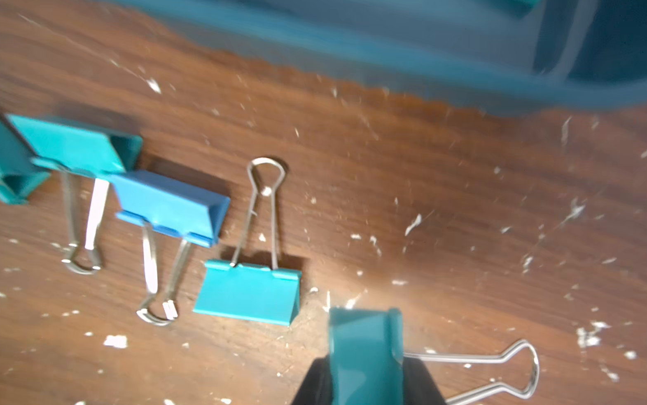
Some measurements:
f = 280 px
Is point 246,302 less than 280 mm from the camera?
Yes.
Find the depth of point 490,364.
About 152 mm.
Work out how far point 416,225 is from the camera's viewpoint.
Estimated at 154 mm.
How far is point 365,257 from me, looking through this camera?
Estimated at 158 mm.
I want to know how far point 51,129 is from the camera.
Estimated at 151 mm.
Guess how far point 612,316 is from the lens.
It's 143 mm away.
what is distance between point 549,213 and point 490,364
About 89 mm apart.
Find the distance between point 549,213 and the camera.
Roughly 146 mm from the viewpoint.
